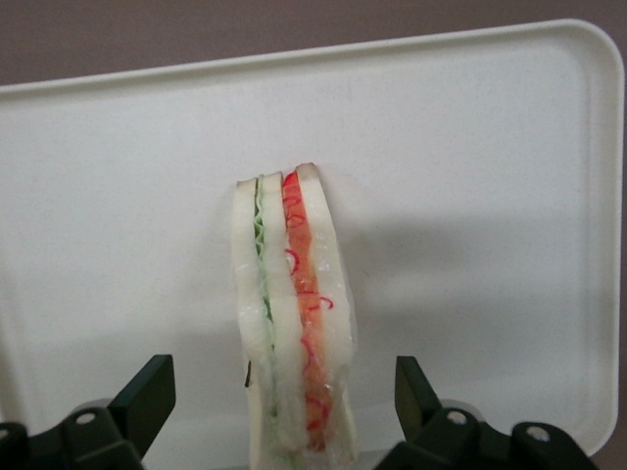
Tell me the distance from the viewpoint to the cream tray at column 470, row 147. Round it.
22 centimetres from the camera.

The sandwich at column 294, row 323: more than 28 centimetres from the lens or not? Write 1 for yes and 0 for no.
0

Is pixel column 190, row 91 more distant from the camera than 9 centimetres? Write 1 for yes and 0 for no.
1

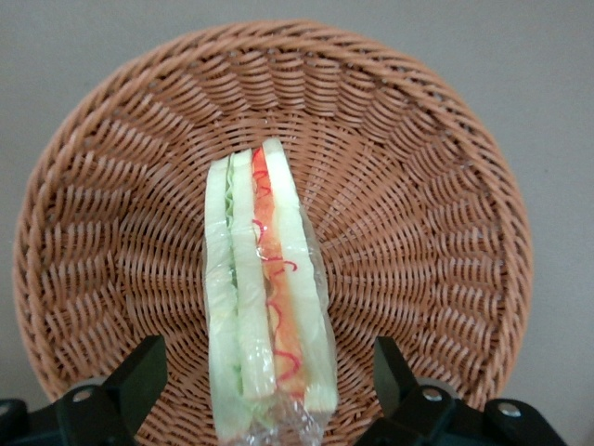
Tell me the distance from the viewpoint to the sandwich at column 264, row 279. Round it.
15 centimetres from the camera.

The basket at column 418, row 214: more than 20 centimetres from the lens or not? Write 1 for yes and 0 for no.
1

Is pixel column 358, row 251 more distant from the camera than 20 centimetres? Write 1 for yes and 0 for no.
1

